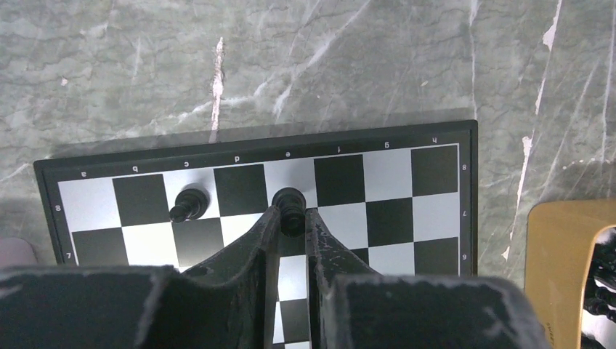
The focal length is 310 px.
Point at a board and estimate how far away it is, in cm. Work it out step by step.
Position in the image: (436, 171)
Edges: (42, 197), (476, 197)
Size in pixels = 476 - 42 = 434 px
Physical size ≈ 28.0 cm
Distance = focal length × physical size / size in pixels = 310 × 28.0 / 434 = 20.0 cm
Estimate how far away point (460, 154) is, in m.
0.21
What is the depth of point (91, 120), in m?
0.20
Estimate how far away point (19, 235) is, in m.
0.21
